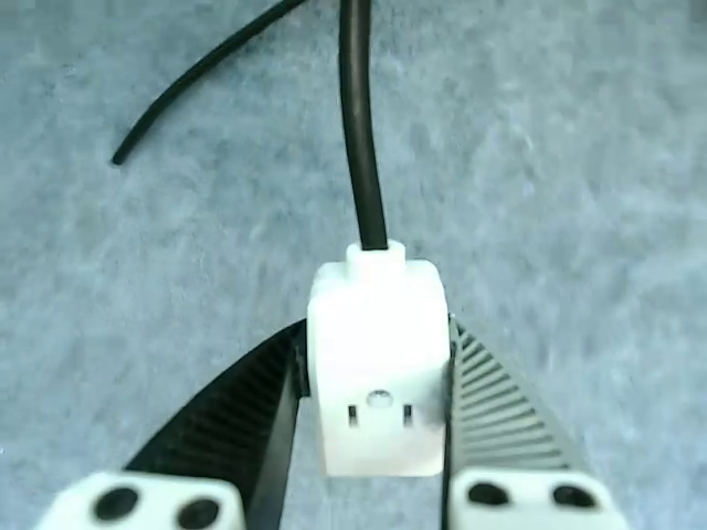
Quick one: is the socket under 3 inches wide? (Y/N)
Y
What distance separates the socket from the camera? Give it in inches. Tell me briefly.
Somewhere near 4.3 inches.
